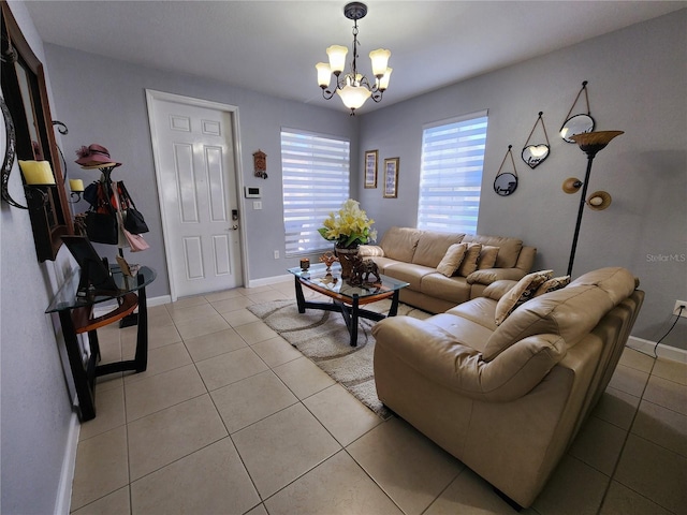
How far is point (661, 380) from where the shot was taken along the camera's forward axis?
203cm

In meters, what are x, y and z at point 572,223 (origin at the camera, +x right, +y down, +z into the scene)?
(2.15, -0.32, 2.67)

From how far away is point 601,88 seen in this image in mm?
2418

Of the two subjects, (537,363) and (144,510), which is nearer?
(537,363)

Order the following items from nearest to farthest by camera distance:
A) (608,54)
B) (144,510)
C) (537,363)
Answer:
(537,363)
(144,510)
(608,54)

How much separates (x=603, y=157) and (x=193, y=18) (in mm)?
3490

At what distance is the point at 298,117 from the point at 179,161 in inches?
66.8

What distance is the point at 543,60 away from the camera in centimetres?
270

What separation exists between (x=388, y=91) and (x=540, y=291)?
306 centimetres

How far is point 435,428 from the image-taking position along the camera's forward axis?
54.9 inches

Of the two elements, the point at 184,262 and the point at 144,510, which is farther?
the point at 184,262

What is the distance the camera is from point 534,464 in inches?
41.8

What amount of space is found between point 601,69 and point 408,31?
1667 mm

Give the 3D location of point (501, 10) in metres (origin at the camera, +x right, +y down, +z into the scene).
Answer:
(1.12, -1.75, 2.02)

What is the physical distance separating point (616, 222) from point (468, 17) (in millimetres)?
2057

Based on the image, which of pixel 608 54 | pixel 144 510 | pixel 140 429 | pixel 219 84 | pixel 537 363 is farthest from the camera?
pixel 219 84

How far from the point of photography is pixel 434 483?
1.29m

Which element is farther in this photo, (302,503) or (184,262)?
(184,262)

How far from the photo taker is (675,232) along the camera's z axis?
2.18 meters

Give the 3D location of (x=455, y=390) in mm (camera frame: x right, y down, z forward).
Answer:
(484, 572, 1232)

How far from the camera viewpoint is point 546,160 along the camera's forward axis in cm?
279

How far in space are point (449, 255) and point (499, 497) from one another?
2218 millimetres

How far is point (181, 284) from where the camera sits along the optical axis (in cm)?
354
